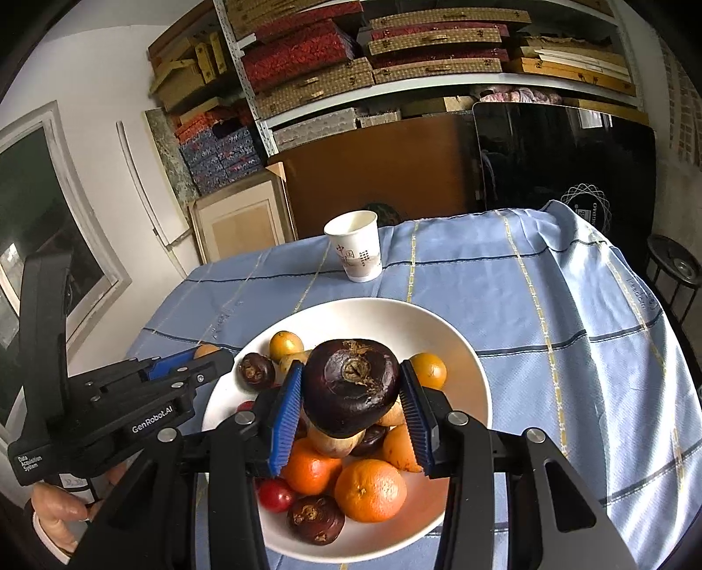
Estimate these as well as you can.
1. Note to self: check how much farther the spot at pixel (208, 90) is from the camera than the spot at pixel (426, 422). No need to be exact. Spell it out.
Nine hundred thirty-four millimetres.
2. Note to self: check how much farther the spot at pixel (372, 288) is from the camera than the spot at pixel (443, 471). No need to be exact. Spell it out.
Three hundred eight millimetres.
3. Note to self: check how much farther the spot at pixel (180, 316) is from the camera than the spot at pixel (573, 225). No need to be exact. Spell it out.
One hundred forty-six millimetres.
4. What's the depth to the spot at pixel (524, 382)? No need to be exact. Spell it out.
Two hundred three millimetres.
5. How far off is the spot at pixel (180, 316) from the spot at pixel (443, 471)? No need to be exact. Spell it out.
Five hundred forty-three millimetres.
